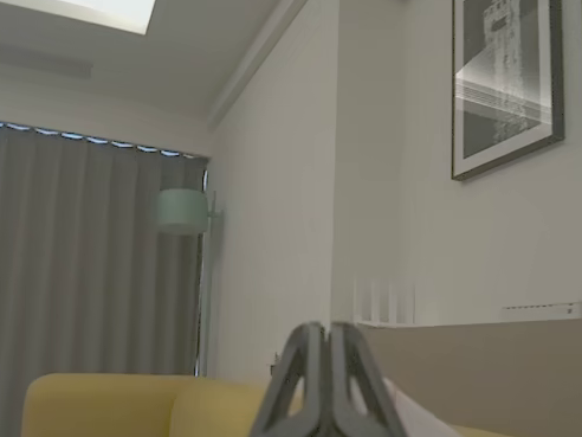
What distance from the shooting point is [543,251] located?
1.39m

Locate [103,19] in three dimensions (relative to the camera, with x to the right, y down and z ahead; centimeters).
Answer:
(-93.9, -99.3, 308.9)

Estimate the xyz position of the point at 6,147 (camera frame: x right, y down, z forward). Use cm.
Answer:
(-167.6, -41.1, 355.3)

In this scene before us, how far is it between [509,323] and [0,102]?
3.40 meters

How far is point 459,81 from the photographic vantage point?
1838mm

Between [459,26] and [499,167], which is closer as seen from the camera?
[499,167]

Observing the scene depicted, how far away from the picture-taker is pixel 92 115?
12.394ft

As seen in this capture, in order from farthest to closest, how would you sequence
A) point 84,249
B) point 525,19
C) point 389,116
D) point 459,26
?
point 84,249
point 389,116
point 459,26
point 525,19

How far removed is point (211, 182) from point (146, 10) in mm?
1112

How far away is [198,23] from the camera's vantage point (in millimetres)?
3000

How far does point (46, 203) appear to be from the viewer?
11.637 feet

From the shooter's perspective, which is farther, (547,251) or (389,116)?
(389,116)

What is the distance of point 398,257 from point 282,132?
34.45 inches

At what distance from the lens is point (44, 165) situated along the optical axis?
11.825 ft

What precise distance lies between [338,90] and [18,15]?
1.89 m

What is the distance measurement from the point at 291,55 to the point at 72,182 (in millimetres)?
1739

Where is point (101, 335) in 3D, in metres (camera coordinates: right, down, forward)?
(-1.137, 0.706, 3.463)

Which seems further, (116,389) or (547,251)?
(116,389)

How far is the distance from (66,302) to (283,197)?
171.4cm

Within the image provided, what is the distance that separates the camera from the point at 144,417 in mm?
2570

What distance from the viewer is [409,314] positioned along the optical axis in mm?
1918

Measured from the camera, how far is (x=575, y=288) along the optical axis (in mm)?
1279

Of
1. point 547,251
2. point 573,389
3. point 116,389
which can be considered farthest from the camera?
point 116,389
